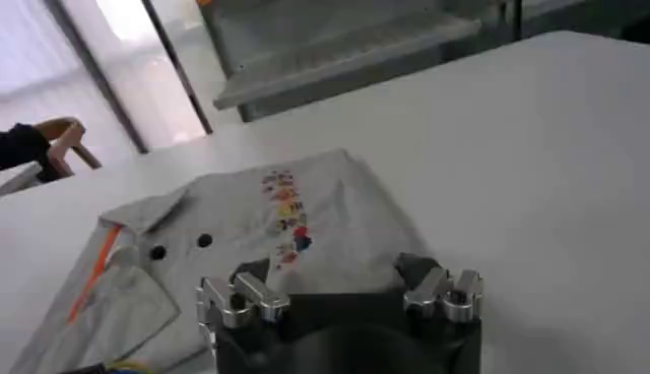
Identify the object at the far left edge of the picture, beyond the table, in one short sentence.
It looks like a wooden chair with something dark on it.
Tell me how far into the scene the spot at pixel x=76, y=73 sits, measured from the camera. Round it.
About 1.67 meters.
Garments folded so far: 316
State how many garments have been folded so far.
316 garments
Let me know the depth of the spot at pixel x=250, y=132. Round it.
Around 0.58 meters.
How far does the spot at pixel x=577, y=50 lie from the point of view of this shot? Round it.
That's 0.49 meters.
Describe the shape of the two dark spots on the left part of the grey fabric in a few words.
Small and round
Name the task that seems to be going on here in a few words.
Folding or handling a garment
